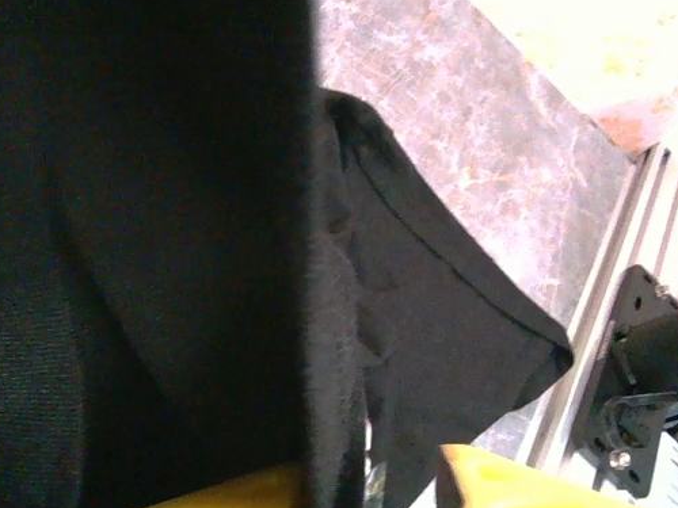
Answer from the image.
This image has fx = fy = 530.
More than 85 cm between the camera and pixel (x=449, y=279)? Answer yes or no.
no
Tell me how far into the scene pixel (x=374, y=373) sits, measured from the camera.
~29.7 cm
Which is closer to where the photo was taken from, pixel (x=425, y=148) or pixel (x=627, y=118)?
pixel (x=425, y=148)
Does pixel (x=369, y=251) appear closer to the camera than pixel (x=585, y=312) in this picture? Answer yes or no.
yes
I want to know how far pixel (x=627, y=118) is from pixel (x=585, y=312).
~30.9 cm
